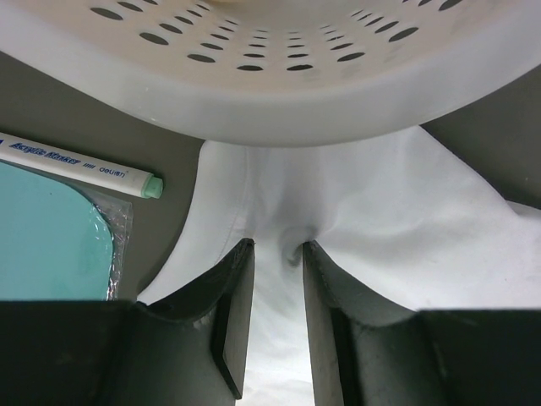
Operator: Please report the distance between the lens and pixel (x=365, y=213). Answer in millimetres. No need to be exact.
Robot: 153
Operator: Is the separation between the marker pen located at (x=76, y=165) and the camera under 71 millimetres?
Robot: no
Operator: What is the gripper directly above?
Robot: A white cloth
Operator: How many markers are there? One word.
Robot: One
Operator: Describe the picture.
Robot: A dark two-fingered gripper reaches over a white cloth on a grey surface, with a white perforated basket, a marker and a teal object around it.
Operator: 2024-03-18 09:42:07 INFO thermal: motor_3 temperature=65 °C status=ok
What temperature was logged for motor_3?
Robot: 65 °C
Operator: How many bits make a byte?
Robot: Eight bits
